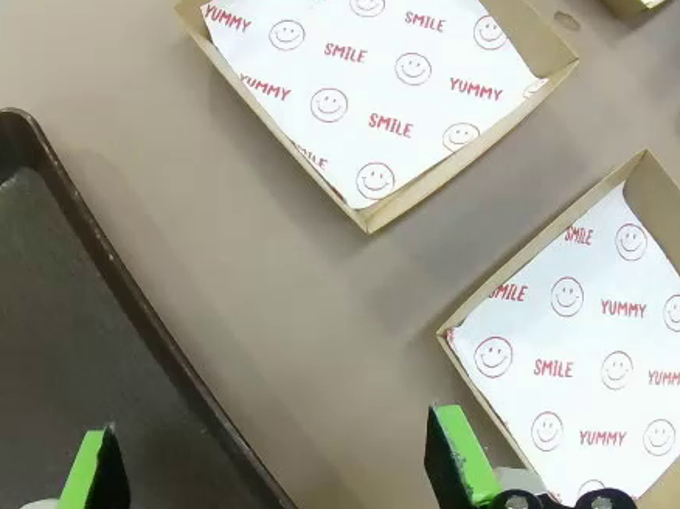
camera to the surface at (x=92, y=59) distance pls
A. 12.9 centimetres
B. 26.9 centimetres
B
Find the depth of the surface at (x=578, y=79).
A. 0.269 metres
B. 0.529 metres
A
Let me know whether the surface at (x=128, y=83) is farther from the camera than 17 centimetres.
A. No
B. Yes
B
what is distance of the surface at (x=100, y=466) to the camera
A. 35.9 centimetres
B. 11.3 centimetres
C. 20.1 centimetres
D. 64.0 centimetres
B
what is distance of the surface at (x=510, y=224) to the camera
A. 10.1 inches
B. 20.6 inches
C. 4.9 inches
A
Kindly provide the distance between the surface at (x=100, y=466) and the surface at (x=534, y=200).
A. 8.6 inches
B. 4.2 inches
A
